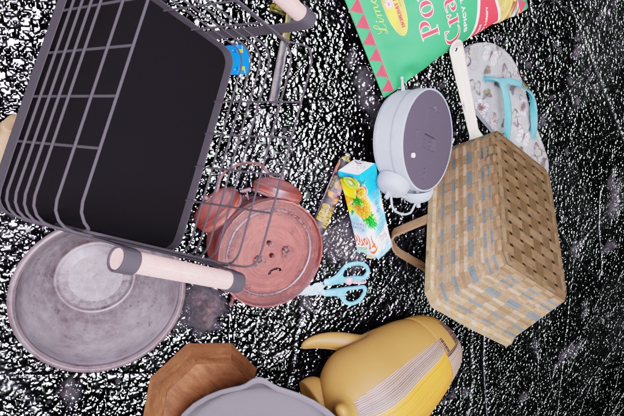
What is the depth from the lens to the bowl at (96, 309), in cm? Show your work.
Opposite edges: (6, 301), (184, 301)
True span across the line of sight ≈ 16.9 cm
Apparent span = 184 - 6 = 178 px
Focal length ≈ 530 px
Distance = focal length * true span / apparent span = 530 * 16.9 / 178 = 50.3 cm
